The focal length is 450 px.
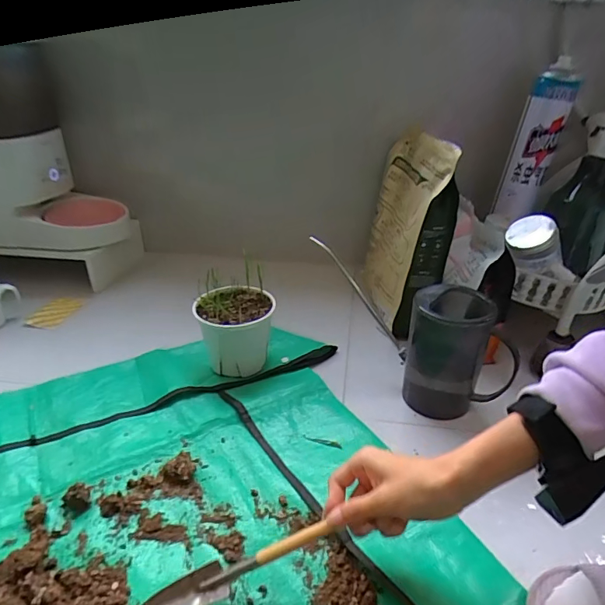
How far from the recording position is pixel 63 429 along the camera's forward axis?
568 millimetres

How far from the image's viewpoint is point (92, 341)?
801mm

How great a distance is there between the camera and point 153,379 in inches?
25.43

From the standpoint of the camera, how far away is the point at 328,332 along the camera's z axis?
81.4 centimetres

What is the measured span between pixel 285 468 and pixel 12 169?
0.693 m

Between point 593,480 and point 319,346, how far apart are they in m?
0.438

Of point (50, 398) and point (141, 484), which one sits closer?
point (141, 484)

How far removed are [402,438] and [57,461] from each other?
16.43 inches

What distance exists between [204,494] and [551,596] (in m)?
0.338

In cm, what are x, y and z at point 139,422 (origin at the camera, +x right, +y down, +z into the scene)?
(-20.9, 15.4, 58.3)

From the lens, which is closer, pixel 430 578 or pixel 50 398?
pixel 430 578

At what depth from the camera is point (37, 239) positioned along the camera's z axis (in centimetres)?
83.7

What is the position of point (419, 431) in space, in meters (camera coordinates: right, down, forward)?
(0.152, 0.167, 0.590)

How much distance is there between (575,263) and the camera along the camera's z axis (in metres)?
0.702

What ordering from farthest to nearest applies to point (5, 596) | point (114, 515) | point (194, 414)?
point (194, 414) > point (114, 515) > point (5, 596)

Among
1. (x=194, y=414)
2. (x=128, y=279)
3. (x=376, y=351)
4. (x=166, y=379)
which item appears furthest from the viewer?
(x=128, y=279)

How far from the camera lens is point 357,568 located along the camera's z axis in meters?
0.419

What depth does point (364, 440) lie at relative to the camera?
0.564m

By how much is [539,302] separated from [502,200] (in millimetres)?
182

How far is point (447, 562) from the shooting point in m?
0.421

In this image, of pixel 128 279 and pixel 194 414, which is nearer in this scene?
pixel 194 414

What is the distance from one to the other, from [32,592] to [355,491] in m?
0.283

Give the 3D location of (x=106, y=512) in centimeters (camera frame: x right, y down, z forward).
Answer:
(-20.3, 21.7, 47.1)
